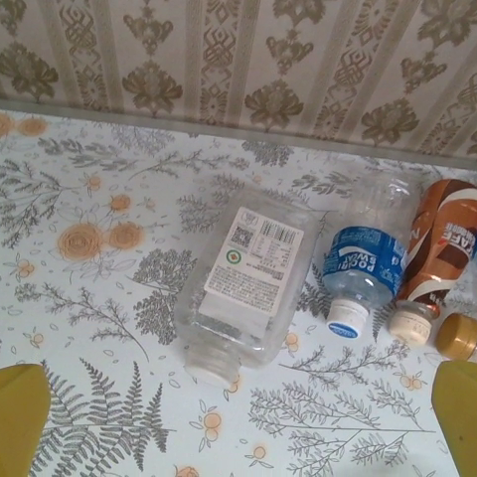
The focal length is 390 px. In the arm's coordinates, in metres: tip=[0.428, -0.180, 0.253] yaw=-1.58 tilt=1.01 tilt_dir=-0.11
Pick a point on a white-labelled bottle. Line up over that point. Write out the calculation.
White-labelled bottle: pixel (244, 283)
Where the gripper would land: (193, 445)
Offset right in the picture: about 0.033 m
Offset up in the picture: about 0.111 m
Picture right, in the arm's axes = (cos(yaw), sin(yaw)) = (cos(-1.58), sin(-1.58)) = (-0.009, -1.000)
Picture up, in the arm's axes = (-sin(yaw), cos(yaw)) = (1.000, -0.009)
Move = offset right * picture right + offset up * picture up = 0.033 * (-0.009, -1.000) + 0.111 * (1.000, -0.009) = (0.111, -0.034) m
New position = tip + move = (0.428, -0.180) + (0.111, -0.034) = (0.539, -0.214) m
Length of the move = sqrt(0.111^2 + (-0.034)^2) = 0.116 m
Lined up before the move (within 0.02 m)? 0.116 >= 0.02, so no
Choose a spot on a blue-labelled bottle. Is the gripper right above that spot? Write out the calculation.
Blue-labelled bottle: pixel (361, 271)
Where the gripper would land: (193, 445)
Offset right in the picture: about 0.128 m
Offset up in the picture: about 0.121 m
Picture right, in the arm's axes = (cos(yaw), sin(yaw)) = (cos(-1.58), sin(-1.58)) = (-0.009, -1.000)
Picture up, in the arm's axes = (-sin(yaw), cos(yaw)) = (1.000, -0.009)
Move = offset right * picture right + offset up * picture up = 0.128 * (-0.009, -1.000) + 0.121 * (1.000, -0.009) = (0.120, -0.129) m
New position = tip + move = (0.428, -0.180) + (0.120, -0.129) = (0.548, -0.309) m
Length of the move = sqrt(0.120^2 + (-0.129)^2) = 0.176 m
Lined up (within 0.02 m)? 0.176 >= 0.02, so no
